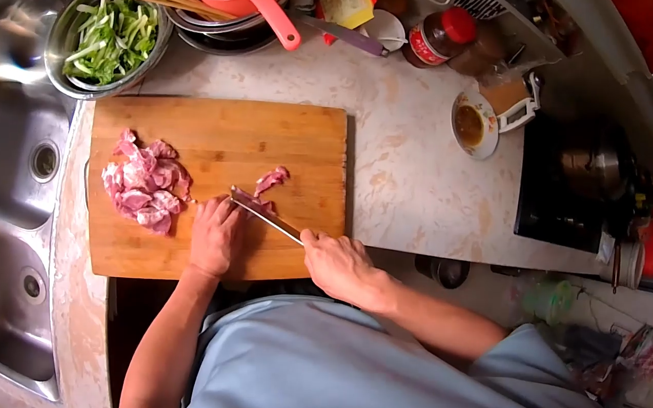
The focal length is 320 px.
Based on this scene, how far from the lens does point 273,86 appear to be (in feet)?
1.725

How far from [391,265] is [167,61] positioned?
4.070 feet

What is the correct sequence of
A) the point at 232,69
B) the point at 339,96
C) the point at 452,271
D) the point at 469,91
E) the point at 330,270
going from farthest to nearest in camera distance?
the point at 452,271 → the point at 469,91 → the point at 339,96 → the point at 232,69 → the point at 330,270

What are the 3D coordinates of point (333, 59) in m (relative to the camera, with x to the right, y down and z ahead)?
(0.014, -0.279, 0.566)

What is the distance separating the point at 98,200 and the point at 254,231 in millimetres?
284

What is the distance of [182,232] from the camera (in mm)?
480

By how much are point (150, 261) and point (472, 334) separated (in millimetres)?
500

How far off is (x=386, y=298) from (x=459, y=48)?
1.623 feet

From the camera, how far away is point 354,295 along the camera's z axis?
0.391 meters

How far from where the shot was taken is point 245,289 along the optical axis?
93.3 cm

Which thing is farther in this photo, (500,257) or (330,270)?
(500,257)

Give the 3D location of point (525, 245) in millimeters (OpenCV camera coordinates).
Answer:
(536, 118, 727)

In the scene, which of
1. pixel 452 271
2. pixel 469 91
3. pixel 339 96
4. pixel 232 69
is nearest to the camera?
pixel 232 69

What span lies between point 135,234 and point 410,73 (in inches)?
24.22

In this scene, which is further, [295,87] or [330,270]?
[295,87]

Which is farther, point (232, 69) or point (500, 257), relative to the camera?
point (500, 257)

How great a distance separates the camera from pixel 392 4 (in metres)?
0.661

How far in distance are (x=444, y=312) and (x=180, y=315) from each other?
1.137 ft

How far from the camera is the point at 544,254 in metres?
0.738

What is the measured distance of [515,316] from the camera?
134.8cm

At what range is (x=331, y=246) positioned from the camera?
416 mm

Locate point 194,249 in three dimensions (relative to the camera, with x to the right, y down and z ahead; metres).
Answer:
(-0.205, 0.073, 0.458)

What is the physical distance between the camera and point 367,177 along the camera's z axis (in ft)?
1.968
